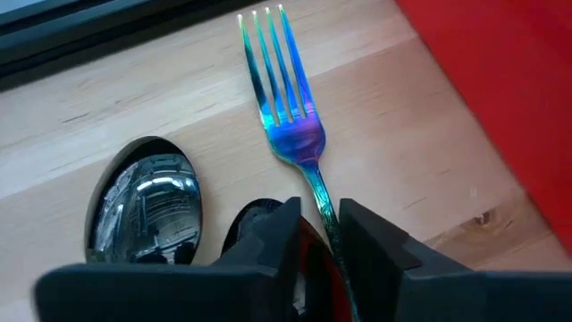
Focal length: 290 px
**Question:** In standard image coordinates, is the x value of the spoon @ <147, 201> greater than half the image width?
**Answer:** no

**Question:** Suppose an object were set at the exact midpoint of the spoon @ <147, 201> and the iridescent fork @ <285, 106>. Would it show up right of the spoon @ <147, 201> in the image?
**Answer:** yes

